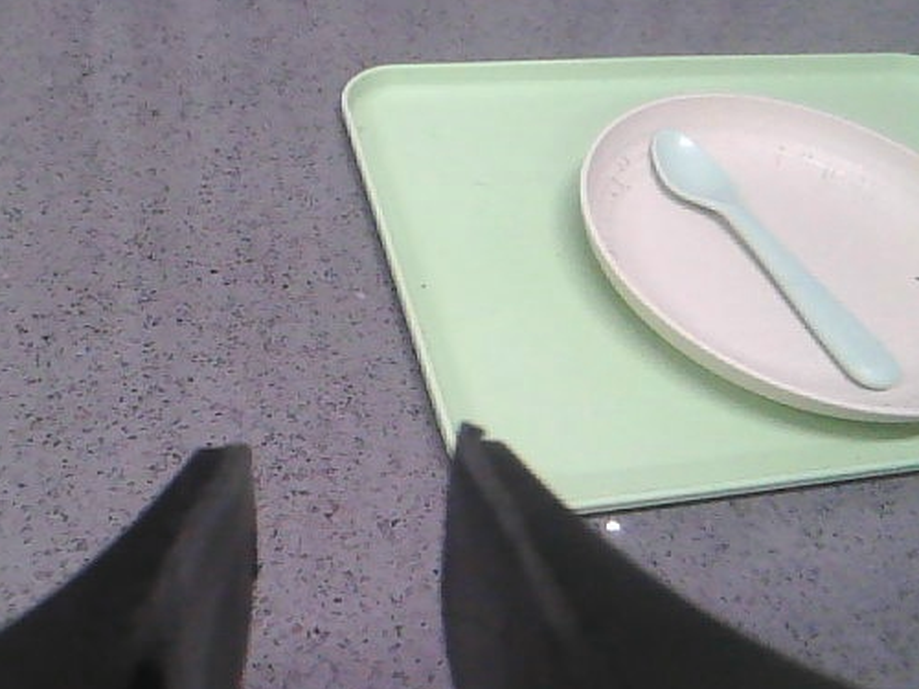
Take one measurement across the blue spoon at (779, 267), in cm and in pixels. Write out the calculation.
Physical size ≈ 15.6 cm
Edges: (654, 137), (893, 385)
Size in pixels = √((893 − 654)² + (385 − 137)²) = 344 px
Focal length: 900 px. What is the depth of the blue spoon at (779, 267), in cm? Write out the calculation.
Distance from the camera = focal length × physical size ÷ size in pixels = 900 × 15.6 ÷ 344 = 40.8 cm
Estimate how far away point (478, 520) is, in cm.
10.4
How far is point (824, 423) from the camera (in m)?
0.35
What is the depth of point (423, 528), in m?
0.31
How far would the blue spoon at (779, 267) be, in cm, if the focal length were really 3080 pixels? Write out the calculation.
Distance from the camera = focal length × physical size ÷ size in pixels = 3080 × 15.6 ÷ 344 = 139.7 cm
